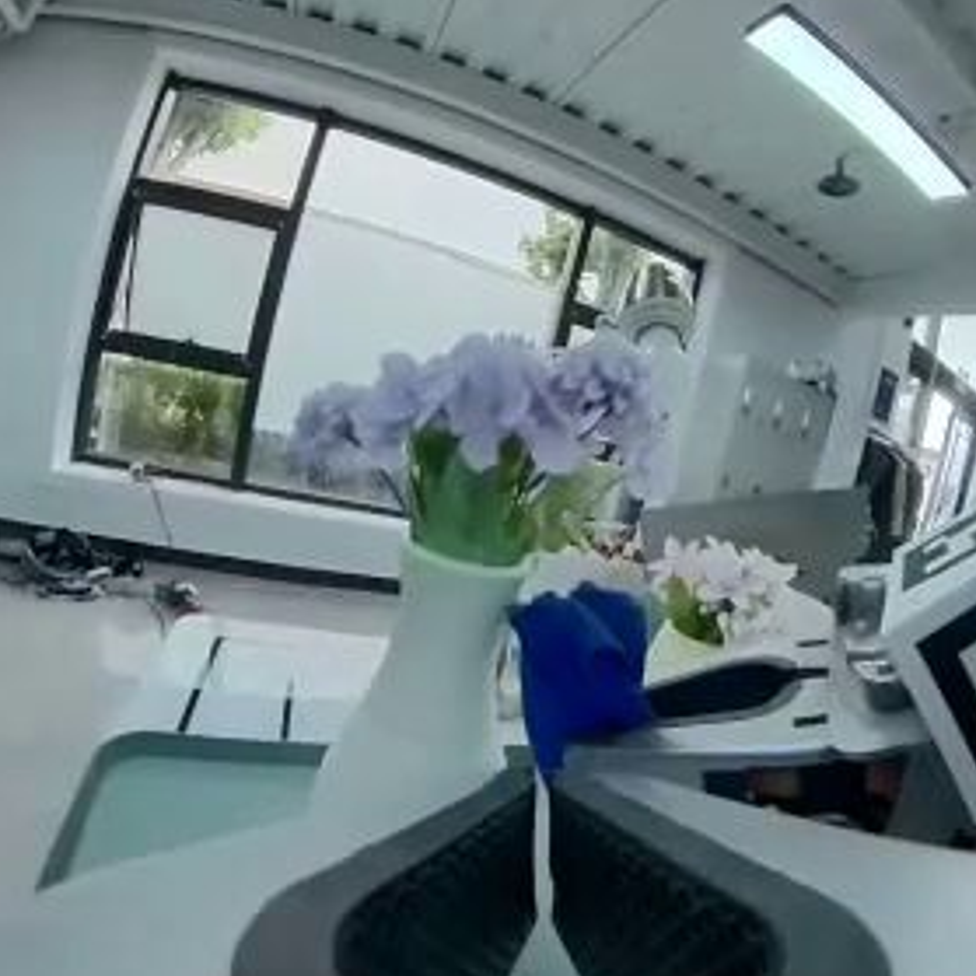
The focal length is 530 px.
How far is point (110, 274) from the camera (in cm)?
218.8
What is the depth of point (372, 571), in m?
2.79
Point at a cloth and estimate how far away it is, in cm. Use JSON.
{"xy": [582, 641], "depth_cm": 18.9}
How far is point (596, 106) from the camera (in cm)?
244.9
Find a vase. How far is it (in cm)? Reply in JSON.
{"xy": [418, 743], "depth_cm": 22.4}
